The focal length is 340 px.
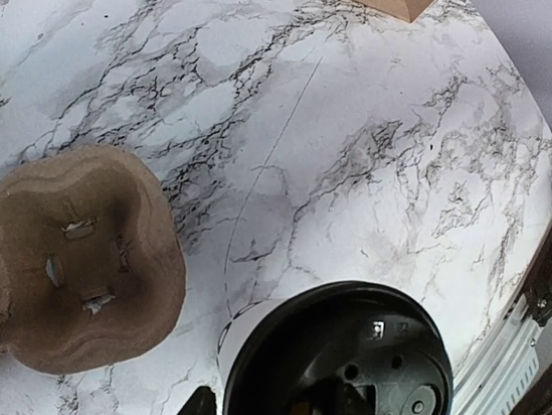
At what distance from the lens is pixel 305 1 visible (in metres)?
0.270

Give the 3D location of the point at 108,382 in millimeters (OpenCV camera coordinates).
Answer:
(-100, 103, 167)

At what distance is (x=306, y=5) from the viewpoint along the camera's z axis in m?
0.268

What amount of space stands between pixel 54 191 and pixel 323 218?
6.59 inches

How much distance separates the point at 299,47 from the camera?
255mm

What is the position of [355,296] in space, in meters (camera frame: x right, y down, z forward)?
(0.026, 0.029, 0.106)

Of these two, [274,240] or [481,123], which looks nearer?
[274,240]

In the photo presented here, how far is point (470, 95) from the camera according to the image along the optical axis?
32.1 cm

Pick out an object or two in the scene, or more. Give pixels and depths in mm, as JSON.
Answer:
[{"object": "coffee", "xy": [346, 338], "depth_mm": 91}, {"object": "moulded pulp cup carrier", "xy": [75, 267], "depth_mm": 172}]

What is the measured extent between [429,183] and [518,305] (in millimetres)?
180

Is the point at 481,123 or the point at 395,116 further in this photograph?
the point at 481,123

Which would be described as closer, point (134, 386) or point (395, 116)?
point (134, 386)

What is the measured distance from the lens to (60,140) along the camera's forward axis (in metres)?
0.184

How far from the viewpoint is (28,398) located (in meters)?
0.147

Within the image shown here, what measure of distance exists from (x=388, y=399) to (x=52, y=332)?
0.534 feet

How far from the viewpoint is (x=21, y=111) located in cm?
17.8

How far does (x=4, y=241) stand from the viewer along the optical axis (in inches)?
5.34

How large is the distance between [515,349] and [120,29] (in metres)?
0.472
